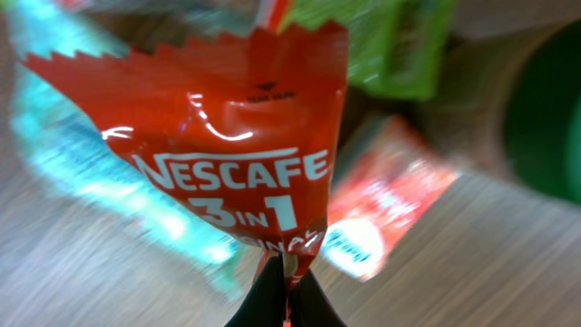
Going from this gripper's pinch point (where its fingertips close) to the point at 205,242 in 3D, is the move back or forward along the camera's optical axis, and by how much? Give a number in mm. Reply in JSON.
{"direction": "forward", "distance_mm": 31}

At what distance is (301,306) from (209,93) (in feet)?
0.17

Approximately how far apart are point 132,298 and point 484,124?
0.20 m

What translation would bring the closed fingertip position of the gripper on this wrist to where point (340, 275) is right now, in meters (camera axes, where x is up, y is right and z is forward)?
(-0.037, 0.034, 0.092)

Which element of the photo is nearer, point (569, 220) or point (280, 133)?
point (280, 133)

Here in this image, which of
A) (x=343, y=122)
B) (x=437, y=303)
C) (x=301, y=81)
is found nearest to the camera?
(x=301, y=81)

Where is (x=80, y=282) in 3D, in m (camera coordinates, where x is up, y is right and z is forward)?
(-0.067, -0.115, 0.162)

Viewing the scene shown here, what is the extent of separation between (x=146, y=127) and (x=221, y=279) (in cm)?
12.7

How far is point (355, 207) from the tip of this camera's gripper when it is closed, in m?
0.06

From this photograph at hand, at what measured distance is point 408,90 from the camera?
133mm

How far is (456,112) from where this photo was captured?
128mm

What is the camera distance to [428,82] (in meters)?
0.13

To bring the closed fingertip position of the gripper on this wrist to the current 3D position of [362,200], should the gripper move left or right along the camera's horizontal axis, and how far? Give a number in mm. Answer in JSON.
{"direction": "right", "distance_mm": 37}

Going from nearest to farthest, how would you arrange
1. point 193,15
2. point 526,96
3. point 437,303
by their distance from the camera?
point 526,96 < point 193,15 < point 437,303

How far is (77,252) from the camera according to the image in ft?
0.52

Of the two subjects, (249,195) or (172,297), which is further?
(172,297)

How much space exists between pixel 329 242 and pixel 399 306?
0.09 m

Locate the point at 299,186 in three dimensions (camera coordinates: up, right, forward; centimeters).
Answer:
(-0.6, 0.3, 7.2)

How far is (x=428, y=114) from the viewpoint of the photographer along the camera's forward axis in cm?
14.6

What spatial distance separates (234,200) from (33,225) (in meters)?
0.14

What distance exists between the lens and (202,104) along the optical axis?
0.07 m

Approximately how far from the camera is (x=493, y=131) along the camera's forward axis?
11.1cm

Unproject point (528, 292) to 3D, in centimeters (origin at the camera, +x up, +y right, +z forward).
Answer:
(-9.6, 17.8, 21.5)

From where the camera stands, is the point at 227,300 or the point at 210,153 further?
the point at 227,300

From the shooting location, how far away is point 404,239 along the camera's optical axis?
18.7 cm

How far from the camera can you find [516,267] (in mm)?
207
